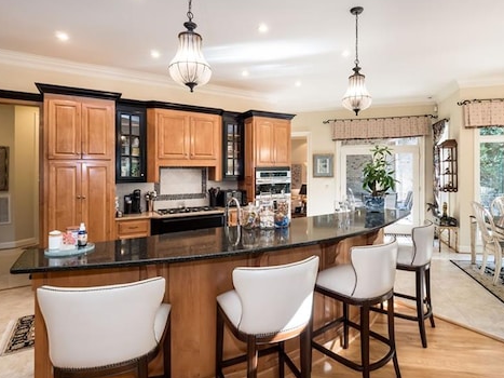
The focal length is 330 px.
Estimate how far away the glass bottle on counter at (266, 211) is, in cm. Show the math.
Edges: (265, 194), (266, 228)
Physical span ~ 25.9 cm
Span in the image = sqrt((266 - 265)**2 + (228 - 194)**2) = 34 px
Distance from the camera = focal length * physical span / span in the image = 330 * 25.9 / 34 = 251.4 cm
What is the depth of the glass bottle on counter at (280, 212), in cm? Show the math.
Edges: (282, 193), (282, 227)
Physical span ~ 26.7 cm
Span in the image = 227 - 193 = 34 px
Distance from the camera = focal length * physical span / span in the image = 330 * 26.7 / 34 = 259.1 cm
